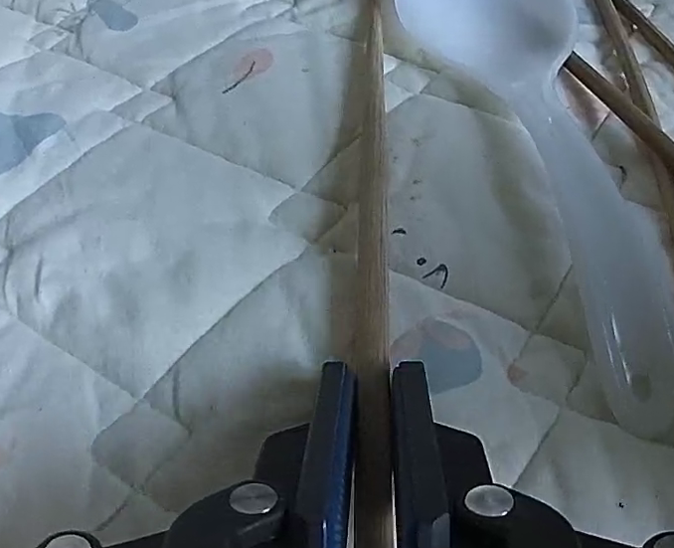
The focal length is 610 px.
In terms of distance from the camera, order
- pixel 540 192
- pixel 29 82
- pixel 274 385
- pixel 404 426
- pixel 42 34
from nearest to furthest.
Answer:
pixel 404 426 → pixel 274 385 → pixel 540 192 → pixel 29 82 → pixel 42 34

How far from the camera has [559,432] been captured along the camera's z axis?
0.426ft

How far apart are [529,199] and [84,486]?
14.3cm

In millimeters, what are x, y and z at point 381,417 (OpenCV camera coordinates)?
(9, 30, 127)

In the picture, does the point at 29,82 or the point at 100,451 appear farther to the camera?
the point at 29,82

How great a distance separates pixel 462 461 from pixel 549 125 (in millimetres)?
136

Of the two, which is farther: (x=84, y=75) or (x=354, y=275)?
(x=84, y=75)

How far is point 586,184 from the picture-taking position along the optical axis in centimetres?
17.5

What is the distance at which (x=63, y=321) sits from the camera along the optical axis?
14.3 cm

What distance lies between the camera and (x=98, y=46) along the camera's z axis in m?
0.221

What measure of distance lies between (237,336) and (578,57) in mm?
171

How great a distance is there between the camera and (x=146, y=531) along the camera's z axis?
0.114 m

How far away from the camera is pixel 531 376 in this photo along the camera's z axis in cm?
13.9

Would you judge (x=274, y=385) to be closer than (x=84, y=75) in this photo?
Yes

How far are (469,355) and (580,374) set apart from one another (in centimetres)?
2.8

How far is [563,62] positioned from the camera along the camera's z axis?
0.698 ft

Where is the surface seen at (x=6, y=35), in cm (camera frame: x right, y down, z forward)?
(-14.8, -10.1, 22.7)

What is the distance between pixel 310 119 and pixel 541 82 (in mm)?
87

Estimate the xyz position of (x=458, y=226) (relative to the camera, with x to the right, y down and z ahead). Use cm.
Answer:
(3.4, -1.3, 16.7)

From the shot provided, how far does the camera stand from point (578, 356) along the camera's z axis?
143mm

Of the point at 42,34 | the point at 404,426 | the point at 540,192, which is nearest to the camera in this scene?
the point at 404,426

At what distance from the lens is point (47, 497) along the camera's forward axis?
115mm

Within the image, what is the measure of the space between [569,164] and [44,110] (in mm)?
179
